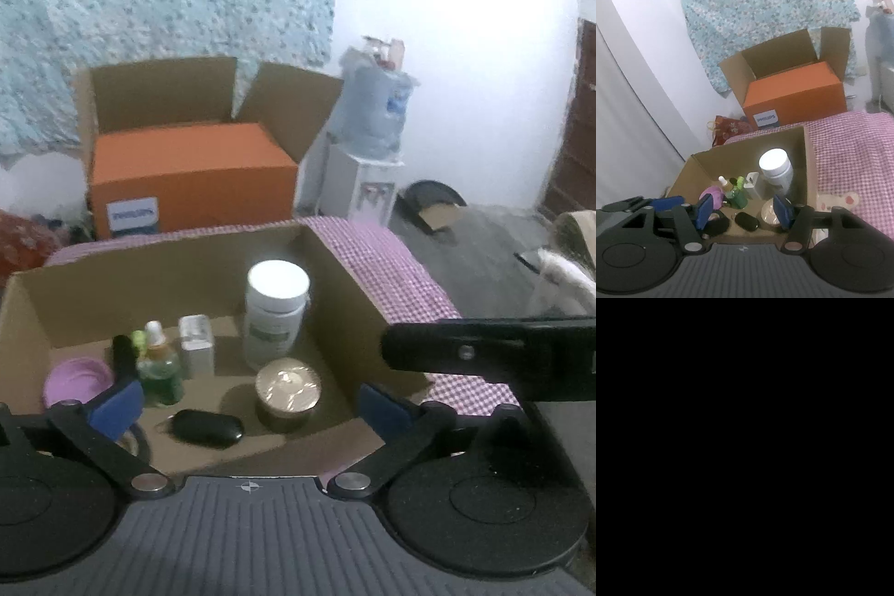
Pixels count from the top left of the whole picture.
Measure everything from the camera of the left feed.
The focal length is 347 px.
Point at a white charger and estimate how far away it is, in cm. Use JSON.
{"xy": [196, 346], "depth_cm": 30.1}
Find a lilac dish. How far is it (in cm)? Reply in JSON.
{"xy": [79, 382], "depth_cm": 30.1}
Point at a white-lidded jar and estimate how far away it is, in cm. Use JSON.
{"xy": [276, 316], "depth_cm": 28.0}
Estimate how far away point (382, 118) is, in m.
1.120
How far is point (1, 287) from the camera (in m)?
0.769
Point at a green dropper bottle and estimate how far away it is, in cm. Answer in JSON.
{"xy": [158, 372], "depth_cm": 26.8}
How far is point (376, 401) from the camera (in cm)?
11.9
